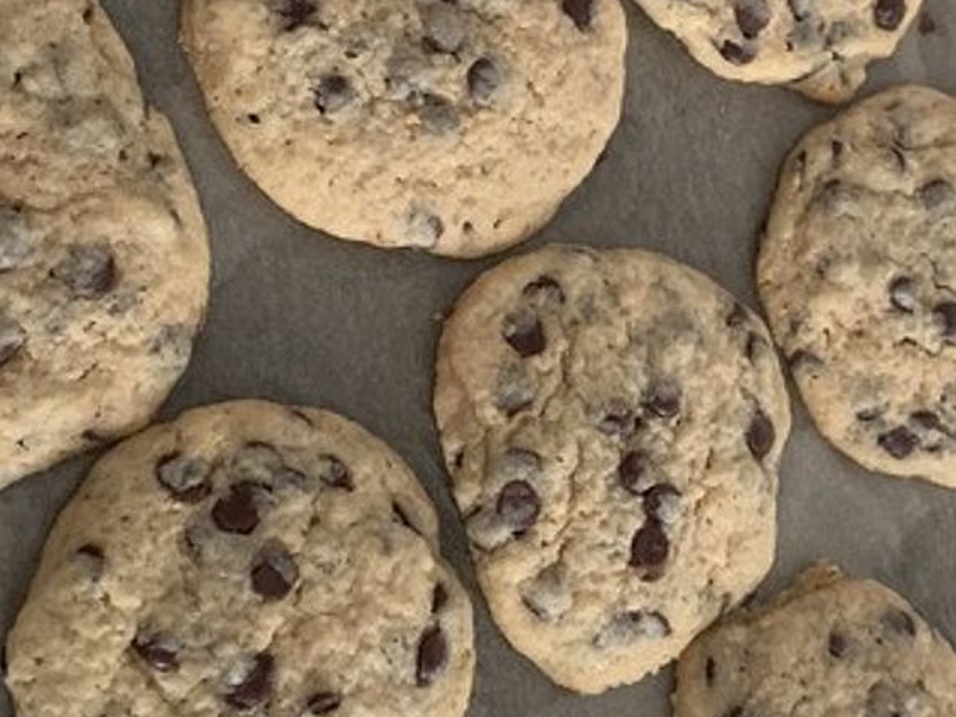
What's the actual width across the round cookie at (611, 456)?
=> 2.3 inches.
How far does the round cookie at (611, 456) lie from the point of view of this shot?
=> 18.4 inches.
